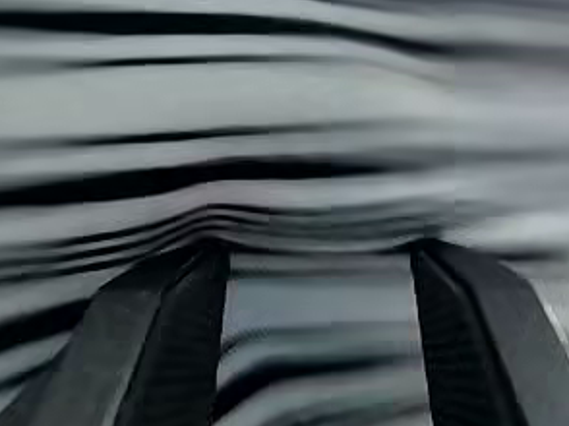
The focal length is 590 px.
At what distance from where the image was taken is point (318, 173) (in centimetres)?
9.5

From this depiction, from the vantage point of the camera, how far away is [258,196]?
9.3 cm

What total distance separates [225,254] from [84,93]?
31mm

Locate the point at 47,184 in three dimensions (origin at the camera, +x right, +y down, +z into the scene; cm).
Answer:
(-3.3, -0.4, 8.5)

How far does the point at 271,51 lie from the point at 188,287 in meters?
0.040

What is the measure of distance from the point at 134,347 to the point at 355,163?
0.156 feet

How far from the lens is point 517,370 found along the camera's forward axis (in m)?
0.060

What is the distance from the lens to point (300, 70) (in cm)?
9.3

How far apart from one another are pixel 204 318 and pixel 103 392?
0.019 m

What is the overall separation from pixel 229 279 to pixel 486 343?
0.143ft

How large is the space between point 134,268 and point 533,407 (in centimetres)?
4.9

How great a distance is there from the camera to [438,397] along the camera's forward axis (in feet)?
0.265

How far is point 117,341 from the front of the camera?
6.7 centimetres

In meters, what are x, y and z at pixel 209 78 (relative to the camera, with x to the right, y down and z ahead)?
(-0.011, -0.020, 0.090)

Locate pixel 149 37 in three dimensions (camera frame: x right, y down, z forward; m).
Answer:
(-0.019, -0.026, 0.088)

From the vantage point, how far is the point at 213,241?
9.2 cm

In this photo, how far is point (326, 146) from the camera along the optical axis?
9.5 centimetres

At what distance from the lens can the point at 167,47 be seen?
8.8 cm
